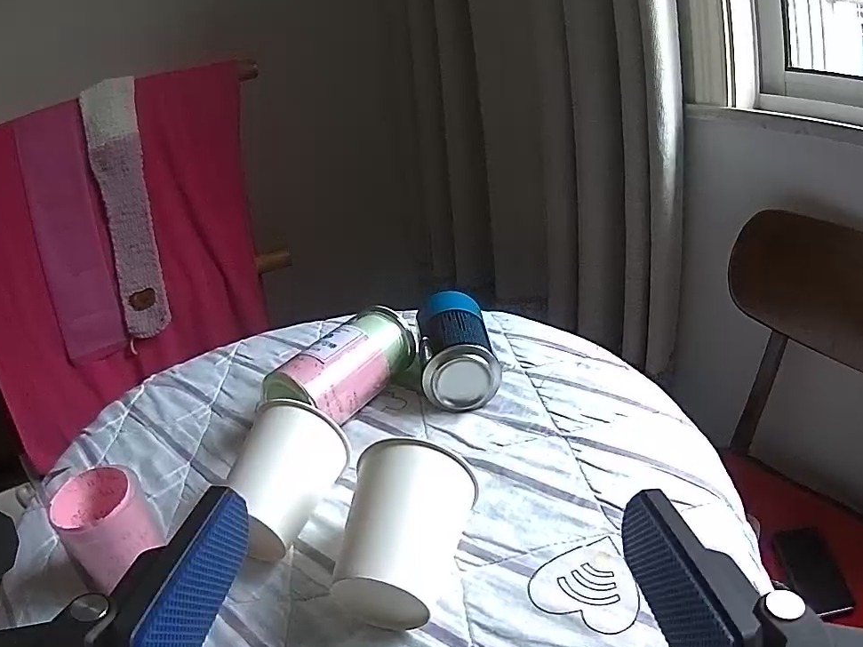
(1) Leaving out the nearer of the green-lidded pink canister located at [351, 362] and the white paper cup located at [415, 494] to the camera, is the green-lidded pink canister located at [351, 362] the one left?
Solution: Yes
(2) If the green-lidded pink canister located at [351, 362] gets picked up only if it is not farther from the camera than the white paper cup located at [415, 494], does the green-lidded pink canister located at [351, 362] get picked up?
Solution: No
